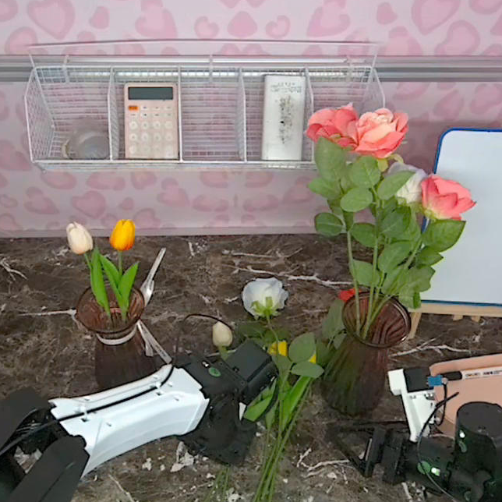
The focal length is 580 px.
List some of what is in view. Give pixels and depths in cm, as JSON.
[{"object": "pink artificial tulip", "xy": [79, 237], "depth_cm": 81.9}, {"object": "orange artificial tulip", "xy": [111, 286], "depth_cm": 86.3}]
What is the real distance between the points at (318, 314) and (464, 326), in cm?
26.6
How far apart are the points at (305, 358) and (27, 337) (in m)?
0.51
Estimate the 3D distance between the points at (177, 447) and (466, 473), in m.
0.43
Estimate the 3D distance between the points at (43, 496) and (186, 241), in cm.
80.3
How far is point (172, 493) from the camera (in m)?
0.89
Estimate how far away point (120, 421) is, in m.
0.54
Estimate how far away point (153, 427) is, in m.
0.57
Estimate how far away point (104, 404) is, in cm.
53.9
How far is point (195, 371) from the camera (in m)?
0.67
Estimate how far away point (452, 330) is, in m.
1.07
